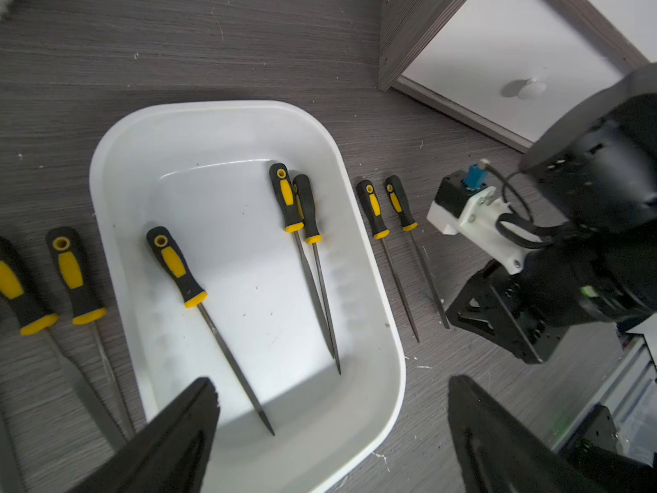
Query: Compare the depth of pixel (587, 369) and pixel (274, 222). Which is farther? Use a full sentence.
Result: In this photo, of pixel (587, 369) and pixel (274, 222), the more distant one is pixel (587, 369).
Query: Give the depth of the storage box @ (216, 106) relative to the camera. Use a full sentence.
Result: In camera coordinates, the storage box @ (216, 106) has a depth of 0.186 m.
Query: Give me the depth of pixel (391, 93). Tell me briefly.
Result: The range from the camera to pixel (391, 93) is 0.355 m.
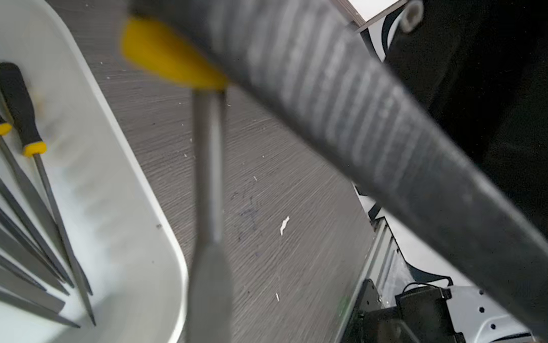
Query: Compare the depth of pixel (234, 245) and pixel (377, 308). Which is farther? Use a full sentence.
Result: In this photo, of pixel (234, 245) and pixel (377, 308), the more distant one is pixel (377, 308).
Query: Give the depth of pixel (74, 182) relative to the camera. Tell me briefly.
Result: In camera coordinates, pixel (74, 182) has a depth of 0.253 m.
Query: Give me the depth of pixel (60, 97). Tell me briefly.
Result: The range from the camera to pixel (60, 97) is 0.236 m.
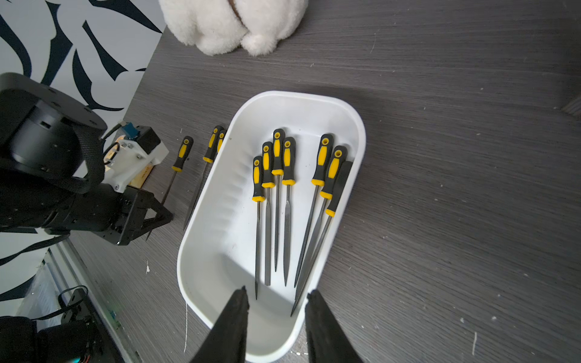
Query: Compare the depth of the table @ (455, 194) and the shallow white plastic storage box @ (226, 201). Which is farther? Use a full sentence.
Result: In this photo, of the table @ (455, 194) and the shallow white plastic storage box @ (226, 201), the more distant one is the shallow white plastic storage box.
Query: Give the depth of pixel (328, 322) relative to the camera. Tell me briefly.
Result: In camera coordinates, pixel (328, 322) has a depth of 0.070 m.
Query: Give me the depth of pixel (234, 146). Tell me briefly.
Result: The range from the camera to pixel (234, 146) is 0.265 m.
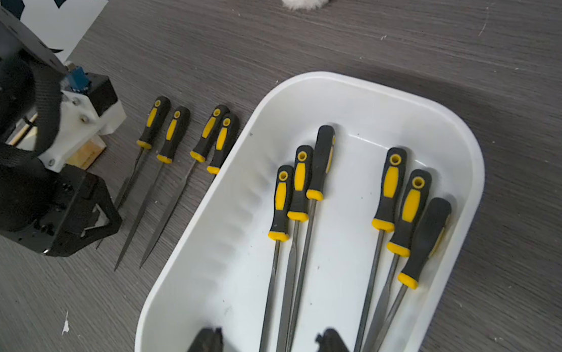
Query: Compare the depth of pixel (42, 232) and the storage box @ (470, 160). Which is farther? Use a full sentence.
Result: In this photo, of pixel (42, 232) and the storage box @ (470, 160), the more distant one is pixel (42, 232).
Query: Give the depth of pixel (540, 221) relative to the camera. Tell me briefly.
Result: In camera coordinates, pixel (540, 221) has a depth of 0.234 m.
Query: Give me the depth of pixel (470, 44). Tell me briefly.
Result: The range from the camera to pixel (470, 44) is 0.293 m.
